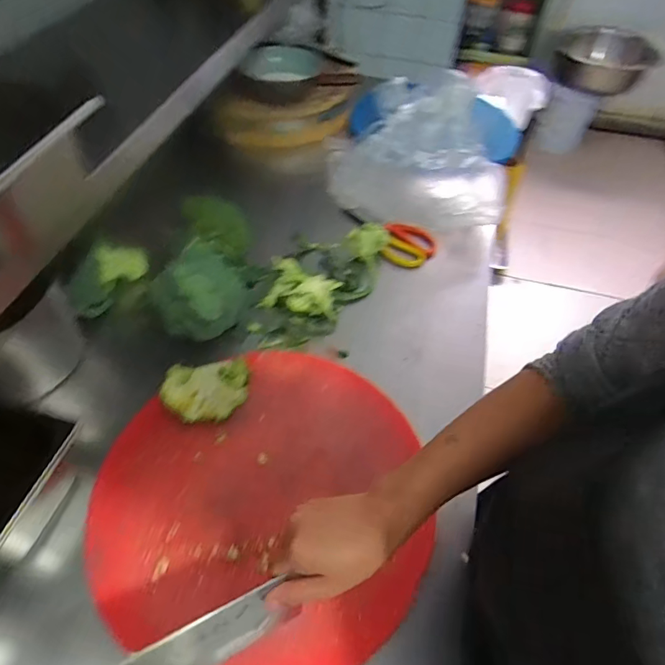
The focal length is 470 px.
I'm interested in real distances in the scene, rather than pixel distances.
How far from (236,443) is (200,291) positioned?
0.214 metres

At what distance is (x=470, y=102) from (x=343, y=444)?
68.5 cm

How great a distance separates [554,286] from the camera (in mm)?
1792

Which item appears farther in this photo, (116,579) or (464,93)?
(464,93)

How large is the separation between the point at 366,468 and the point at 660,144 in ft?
6.884

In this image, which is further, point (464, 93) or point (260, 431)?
point (464, 93)

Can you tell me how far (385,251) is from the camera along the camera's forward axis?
847 millimetres

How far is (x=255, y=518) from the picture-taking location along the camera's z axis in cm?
56.1

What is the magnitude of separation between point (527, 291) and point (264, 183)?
116.1cm

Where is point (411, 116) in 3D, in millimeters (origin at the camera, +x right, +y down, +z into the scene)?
(141, -386, 837)

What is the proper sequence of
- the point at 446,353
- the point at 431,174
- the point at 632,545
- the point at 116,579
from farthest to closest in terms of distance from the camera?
1. the point at 431,174
2. the point at 446,353
3. the point at 116,579
4. the point at 632,545

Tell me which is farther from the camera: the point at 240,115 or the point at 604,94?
the point at 604,94

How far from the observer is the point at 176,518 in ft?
1.796

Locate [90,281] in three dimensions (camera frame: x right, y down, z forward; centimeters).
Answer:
(-37.5, -7.9, 72.5)

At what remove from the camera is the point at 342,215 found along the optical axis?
35.58 inches

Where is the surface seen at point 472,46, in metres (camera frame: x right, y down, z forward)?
(0.596, -1.219, 1.997)

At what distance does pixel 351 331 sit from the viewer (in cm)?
73.9

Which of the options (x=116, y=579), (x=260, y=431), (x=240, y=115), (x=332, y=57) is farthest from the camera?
(x=332, y=57)

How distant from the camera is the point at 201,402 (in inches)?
23.57

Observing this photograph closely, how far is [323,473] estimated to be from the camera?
601 mm

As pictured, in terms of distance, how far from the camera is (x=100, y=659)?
21.41 inches

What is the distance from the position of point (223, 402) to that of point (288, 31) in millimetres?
870

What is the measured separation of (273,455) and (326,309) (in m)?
0.241
